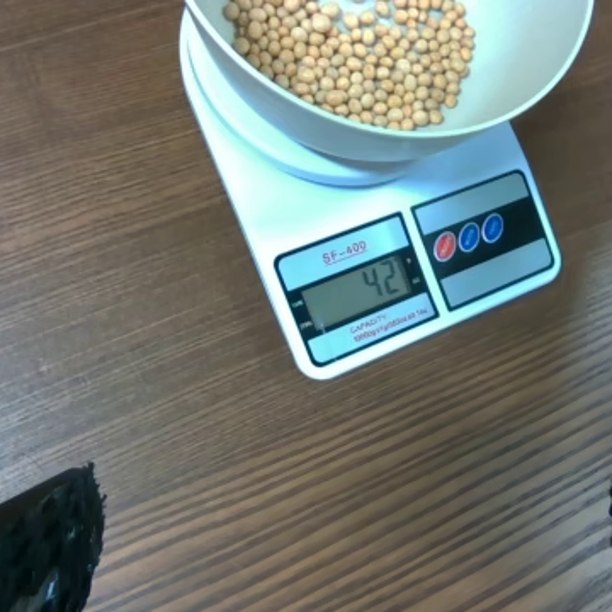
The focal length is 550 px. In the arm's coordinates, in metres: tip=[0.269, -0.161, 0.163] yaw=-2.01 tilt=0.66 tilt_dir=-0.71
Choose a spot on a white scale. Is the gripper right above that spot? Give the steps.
White scale: pixel (393, 255)
Spot straight below the gripper: (293, 441)
Error right in the image ≈ 0.045 m
Error up in the image ≈ 0.088 m
Image right, in the arm's axes = (cos(yaw), sin(yaw)) = (cos(-2.01), sin(-2.01)) = (-0.425, -0.905)
Image up, in the arm's axes = (-sin(yaw), cos(yaw)) = (0.905, -0.425)
Move = error right * image right + error up * image up = 0.045 * (-0.425, -0.905) + 0.088 * (0.905, -0.425) = (0.061, -0.078) m
New position = tip + move = (0.269, -0.161) + (0.061, -0.078) = (0.330, -0.239) m
Length of the move = sqrt(0.061^2 + (-0.078)^2) = 0.099 m
Lined up (within 0.02 m)? 0.099 >= 0.02, so no
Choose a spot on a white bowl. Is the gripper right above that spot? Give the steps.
White bowl: pixel (532, 31)
Spot straight below the gripper: (293, 441)
Error right in the image ≈ 0.093 m
Error up in the image ≈ 0.180 m
Image right, in the arm's axes = (cos(yaw), sin(yaw)) = (cos(-2.01), sin(-2.01)) = (-0.425, -0.905)
Image up, in the arm's axes = (-sin(yaw), cos(yaw)) = (0.905, -0.425)
Move = error right * image right + error up * image up = 0.093 * (-0.425, -0.905) + 0.180 * (0.905, -0.425) = (0.123, -0.161) m
New position = tip + move = (0.269, -0.161) + (0.123, -0.161) = (0.392, -0.322) m
Length of the move = sqrt(0.123^2 + (-0.161)^2) = 0.203 m
Lined up (within 0.02 m)? 0.203 >= 0.02, so no
